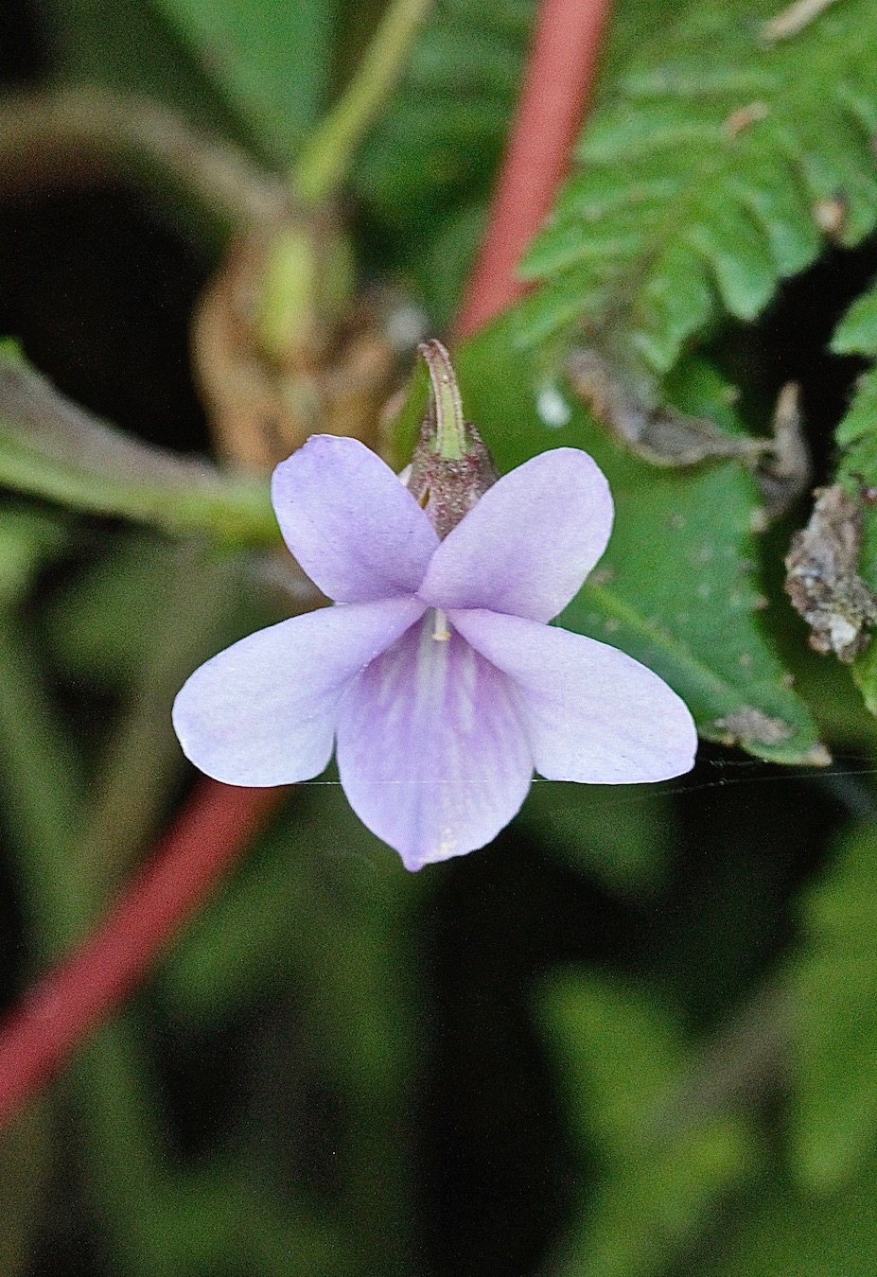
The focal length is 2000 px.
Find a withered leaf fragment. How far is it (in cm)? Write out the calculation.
Position in the image: (694, 431)
Opposite edges: (572, 386), (807, 473)
Span in the image = sqrt((807 - 572)^2 + (473 - 386)^2) = 251 px
True span: about 1.0 cm
Depth = focal length * true span / span in the image = 2000 * 1.0 / 251 = 8.0 cm
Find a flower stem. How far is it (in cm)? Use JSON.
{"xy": [445, 402], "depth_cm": 6.9}
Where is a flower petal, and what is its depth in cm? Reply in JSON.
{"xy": [433, 748], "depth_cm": 7.1}
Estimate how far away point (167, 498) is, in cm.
9.8
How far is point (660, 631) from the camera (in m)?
0.079
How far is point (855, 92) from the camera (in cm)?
8.6
